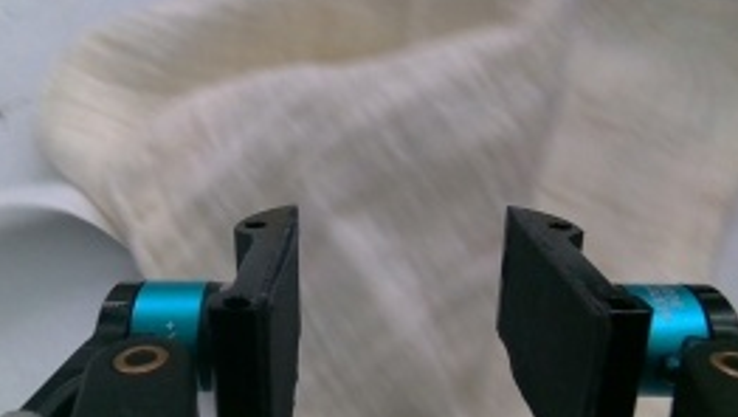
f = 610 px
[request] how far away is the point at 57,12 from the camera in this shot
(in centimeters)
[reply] 24.1
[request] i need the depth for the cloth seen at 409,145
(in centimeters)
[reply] 15.1
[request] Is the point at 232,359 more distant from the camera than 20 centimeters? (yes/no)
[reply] no
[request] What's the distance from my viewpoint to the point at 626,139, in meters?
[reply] 0.220
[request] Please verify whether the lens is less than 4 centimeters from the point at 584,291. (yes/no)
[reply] no
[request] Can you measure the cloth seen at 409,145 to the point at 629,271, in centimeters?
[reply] 8.2
